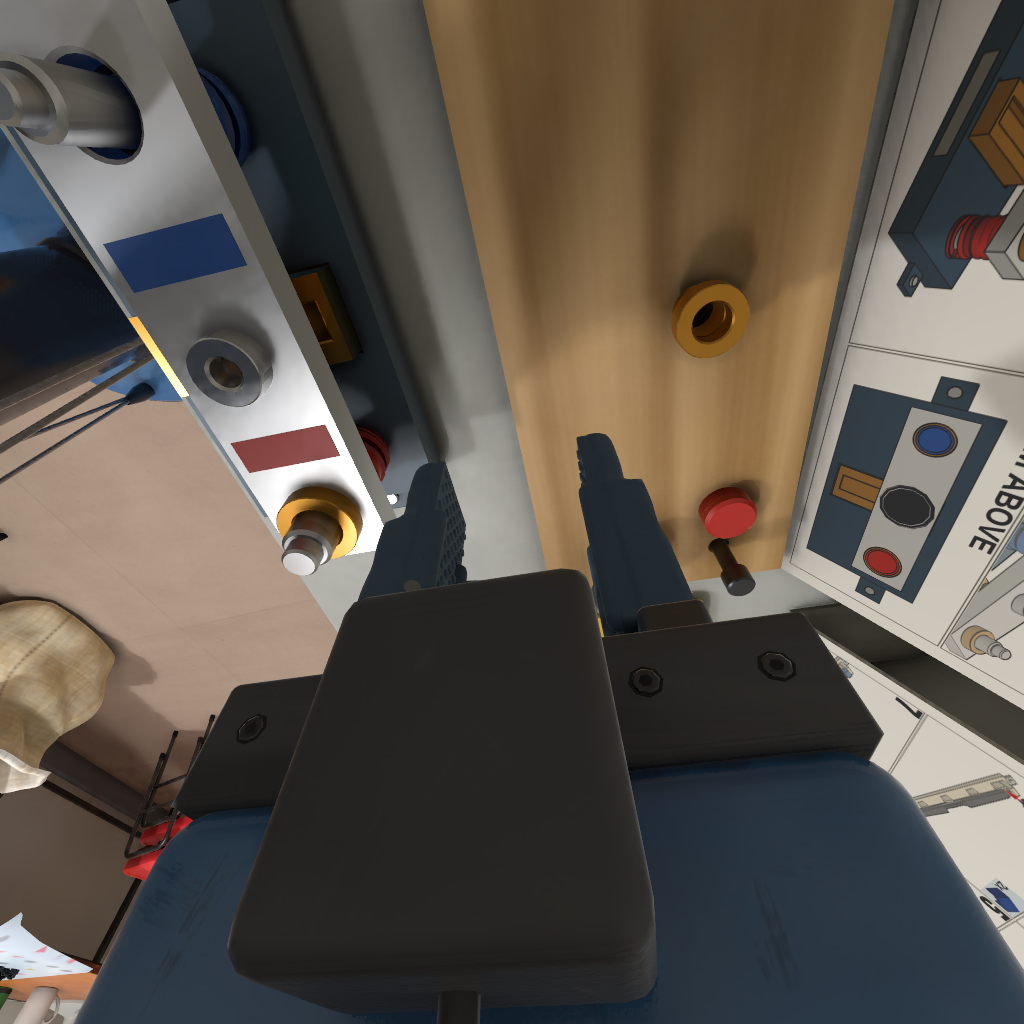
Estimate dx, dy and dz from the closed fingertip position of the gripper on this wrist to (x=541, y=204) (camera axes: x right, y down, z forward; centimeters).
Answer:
(1.0, -11.6, 3.2)

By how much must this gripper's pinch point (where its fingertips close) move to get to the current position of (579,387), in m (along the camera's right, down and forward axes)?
(0.033, -0.054, 0.078)

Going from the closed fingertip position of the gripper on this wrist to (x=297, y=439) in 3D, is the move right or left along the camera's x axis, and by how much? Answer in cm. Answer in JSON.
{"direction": "left", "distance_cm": 8.6}

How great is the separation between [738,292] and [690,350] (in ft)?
0.090

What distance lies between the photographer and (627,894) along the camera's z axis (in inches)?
1.21

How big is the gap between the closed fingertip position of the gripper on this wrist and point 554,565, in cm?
16.2

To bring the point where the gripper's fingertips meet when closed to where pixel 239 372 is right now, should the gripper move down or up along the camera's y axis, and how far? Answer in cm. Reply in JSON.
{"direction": "up", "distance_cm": 4.1}

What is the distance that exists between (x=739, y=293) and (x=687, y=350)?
0.028m

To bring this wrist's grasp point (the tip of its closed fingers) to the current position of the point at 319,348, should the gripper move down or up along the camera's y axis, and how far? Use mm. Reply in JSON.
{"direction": "up", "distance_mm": 52}

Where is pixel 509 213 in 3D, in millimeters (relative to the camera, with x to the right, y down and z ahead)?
(-1, -124, 191)

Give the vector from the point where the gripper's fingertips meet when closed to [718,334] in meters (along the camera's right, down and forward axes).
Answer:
(0.089, -0.068, 0.044)

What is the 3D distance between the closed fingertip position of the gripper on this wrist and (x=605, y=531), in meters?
0.056

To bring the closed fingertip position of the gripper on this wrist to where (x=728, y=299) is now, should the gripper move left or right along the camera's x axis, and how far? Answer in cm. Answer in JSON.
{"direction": "right", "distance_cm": 8.7}

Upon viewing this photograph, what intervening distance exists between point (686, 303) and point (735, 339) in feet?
0.093

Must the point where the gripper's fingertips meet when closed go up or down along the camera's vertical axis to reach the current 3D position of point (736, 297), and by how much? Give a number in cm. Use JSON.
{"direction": "up", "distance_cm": 7.8}

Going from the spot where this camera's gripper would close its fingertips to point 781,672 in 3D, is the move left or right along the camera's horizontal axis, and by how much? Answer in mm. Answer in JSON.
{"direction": "right", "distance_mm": 35}

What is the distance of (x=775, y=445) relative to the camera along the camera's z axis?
0.257 m

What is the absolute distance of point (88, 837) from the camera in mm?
2158

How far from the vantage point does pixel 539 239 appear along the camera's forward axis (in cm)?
19.7

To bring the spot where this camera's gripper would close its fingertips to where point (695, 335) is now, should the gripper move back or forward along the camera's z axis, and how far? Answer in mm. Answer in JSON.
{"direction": "forward", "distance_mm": 50}
